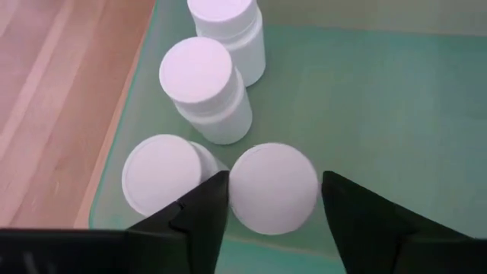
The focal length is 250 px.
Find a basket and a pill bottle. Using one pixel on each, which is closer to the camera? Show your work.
Basket: pixel (396, 114), depth ≈ 17.2 cm
Pill bottle: pixel (273, 187), depth ≈ 9.8 cm
Compare the depths: 9.8 < 17.2
Closer: pill bottle
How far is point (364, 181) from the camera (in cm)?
16.1
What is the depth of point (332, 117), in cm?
17.6
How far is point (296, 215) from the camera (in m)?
0.094
